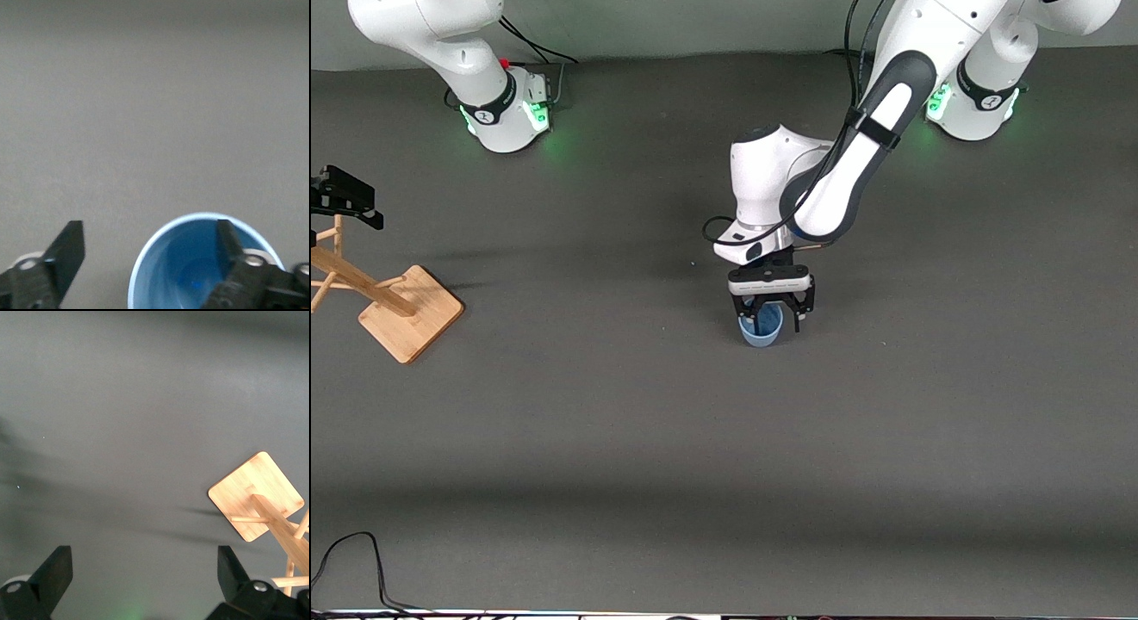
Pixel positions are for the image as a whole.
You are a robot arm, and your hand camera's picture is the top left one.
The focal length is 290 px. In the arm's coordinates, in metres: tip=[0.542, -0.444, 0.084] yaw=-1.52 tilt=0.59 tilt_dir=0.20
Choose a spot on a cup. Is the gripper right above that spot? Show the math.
Cup: at (180, 276)
Spot straight below the gripper: (152, 245)
Gap right in the picture ≈ 0.012 m
Gap up in the picture ≈ -0.016 m
Picture right, in the arm's axes = (cos(yaw), sin(yaw)) = (cos(-1.52), sin(-1.52)) = (0.051, -0.999)
Picture up, in the arm's axes = (-sin(yaw), cos(yaw)) = (0.999, 0.051)
Move = gap right × picture right + gap up × picture up = 0.012 × (0.051, -0.999) + (-0.016) × (0.999, 0.051) = (-0.015, -0.013) m
Goal = tip + move = (0.542, -0.444) + (-0.015, -0.013) = (0.527, -0.457) m
Distance to move = √((-0.015)² + (-0.013)²) = 0.01985 m
Lined up (within 0.02 m)? 0.01985 < 0.02, so yes
